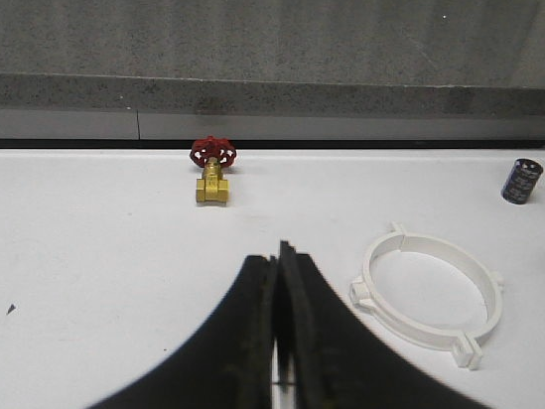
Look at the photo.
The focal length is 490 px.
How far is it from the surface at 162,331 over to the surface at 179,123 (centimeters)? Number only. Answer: 26.3
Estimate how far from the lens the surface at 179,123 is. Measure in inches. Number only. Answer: 22.6
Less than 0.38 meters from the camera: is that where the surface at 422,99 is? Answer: no
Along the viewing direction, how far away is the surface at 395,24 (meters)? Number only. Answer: 0.697
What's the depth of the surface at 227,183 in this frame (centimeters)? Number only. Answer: 51.5
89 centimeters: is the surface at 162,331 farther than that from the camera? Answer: no
